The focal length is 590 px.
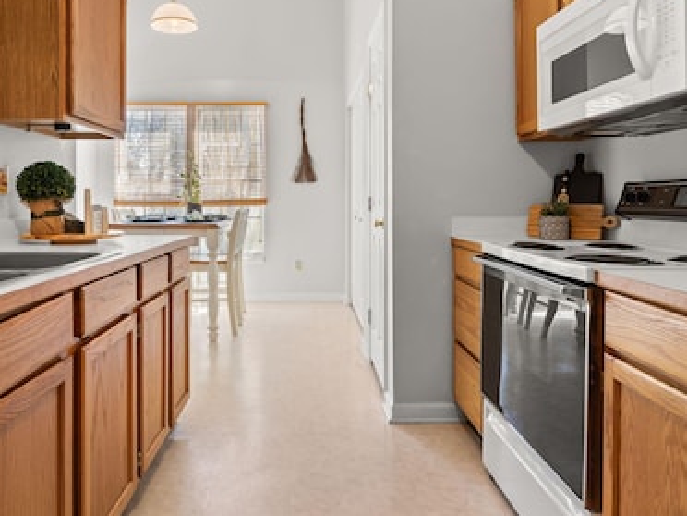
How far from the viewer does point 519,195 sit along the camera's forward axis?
9.32 feet

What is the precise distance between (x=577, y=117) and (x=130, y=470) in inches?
75.8

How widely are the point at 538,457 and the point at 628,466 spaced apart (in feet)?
1.53

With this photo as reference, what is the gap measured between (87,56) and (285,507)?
188cm

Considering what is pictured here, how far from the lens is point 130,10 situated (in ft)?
18.4

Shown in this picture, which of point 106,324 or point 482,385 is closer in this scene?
point 106,324

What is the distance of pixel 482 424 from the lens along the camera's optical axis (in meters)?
2.40

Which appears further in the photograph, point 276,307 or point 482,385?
point 276,307

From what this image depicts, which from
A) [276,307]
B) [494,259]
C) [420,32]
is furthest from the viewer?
[276,307]

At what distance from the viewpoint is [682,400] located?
3.92 ft

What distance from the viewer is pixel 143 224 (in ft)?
14.2

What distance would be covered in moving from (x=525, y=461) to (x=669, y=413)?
0.79 metres

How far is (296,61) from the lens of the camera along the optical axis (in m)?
5.82

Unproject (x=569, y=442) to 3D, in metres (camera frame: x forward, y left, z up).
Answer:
(1.65, -0.60, -0.48)

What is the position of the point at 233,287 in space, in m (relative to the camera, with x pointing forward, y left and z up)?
(4.58, 0.87, -0.22)

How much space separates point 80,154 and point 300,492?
4.68 metres

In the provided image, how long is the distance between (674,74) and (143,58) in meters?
5.31

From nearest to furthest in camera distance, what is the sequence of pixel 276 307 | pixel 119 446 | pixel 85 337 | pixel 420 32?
pixel 85 337 < pixel 119 446 < pixel 420 32 < pixel 276 307

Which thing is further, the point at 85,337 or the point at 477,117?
the point at 477,117

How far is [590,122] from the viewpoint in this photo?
2.14m

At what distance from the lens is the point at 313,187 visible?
5933mm

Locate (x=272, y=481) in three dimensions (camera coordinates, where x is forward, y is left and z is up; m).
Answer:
(2.29, 0.28, -0.84)

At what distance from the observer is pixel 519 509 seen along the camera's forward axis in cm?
200
